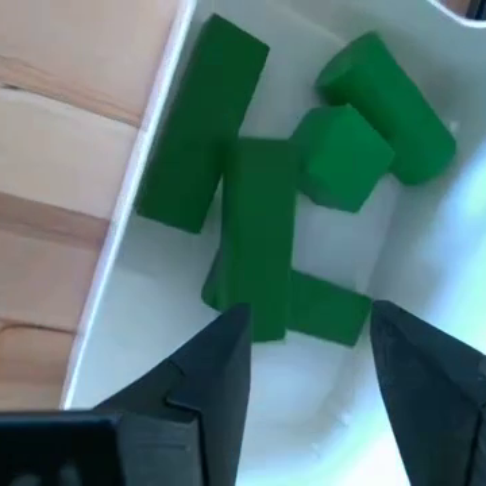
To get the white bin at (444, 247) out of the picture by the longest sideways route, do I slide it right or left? Left.
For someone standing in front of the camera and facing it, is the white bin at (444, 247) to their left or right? Left.
